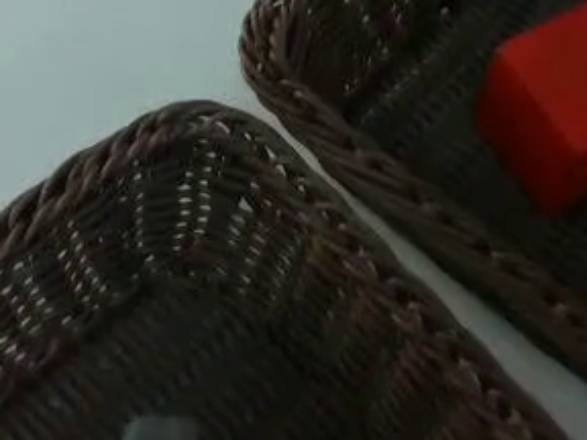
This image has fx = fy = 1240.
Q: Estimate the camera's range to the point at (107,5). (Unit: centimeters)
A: roughly 51.4cm
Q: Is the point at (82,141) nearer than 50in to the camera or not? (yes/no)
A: yes
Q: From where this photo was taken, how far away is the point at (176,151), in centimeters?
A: roughly 42.1cm
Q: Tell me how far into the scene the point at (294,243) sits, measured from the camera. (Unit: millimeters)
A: roughly 425mm
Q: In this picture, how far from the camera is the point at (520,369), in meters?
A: roughly 0.455m
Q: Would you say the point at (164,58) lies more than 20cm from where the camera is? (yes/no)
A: yes
